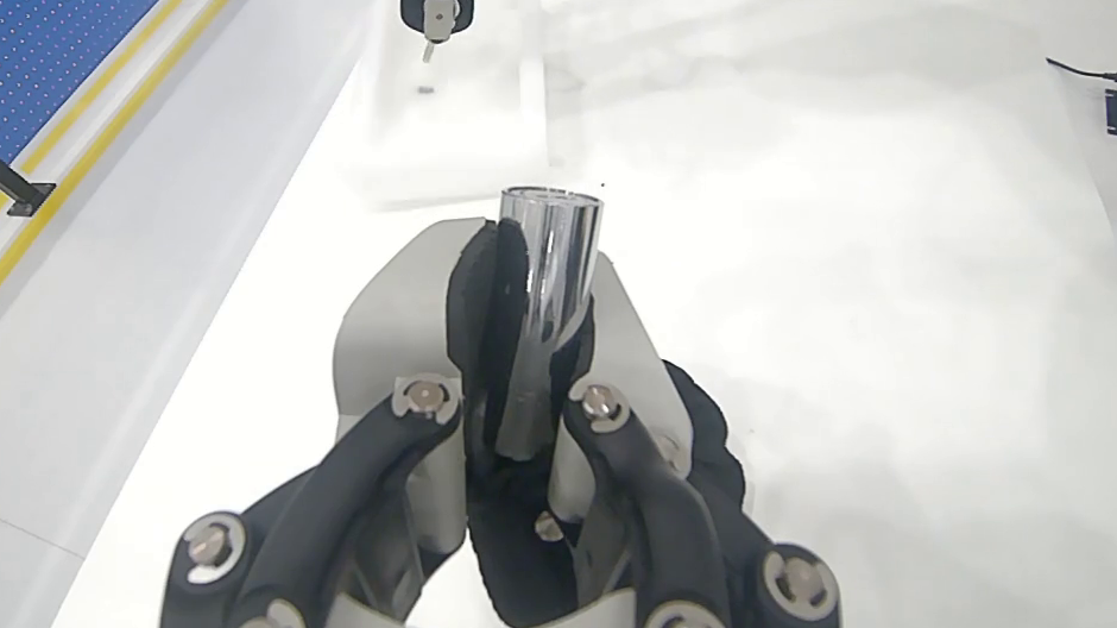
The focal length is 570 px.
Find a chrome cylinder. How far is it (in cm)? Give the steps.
Position in the image: (548, 232)
Endpoints: (521, 459), (553, 189)
Size in the image = √((553 - 521)² + (459 - 189)²) = 272 px
True size ≈ 5.2 cm
Distance from the camera = focal length × true size / size in the image = 570 × 5.2 / 272 = 10.9 cm
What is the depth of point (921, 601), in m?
0.243
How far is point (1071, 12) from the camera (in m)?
1.199
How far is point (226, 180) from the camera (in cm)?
164.1
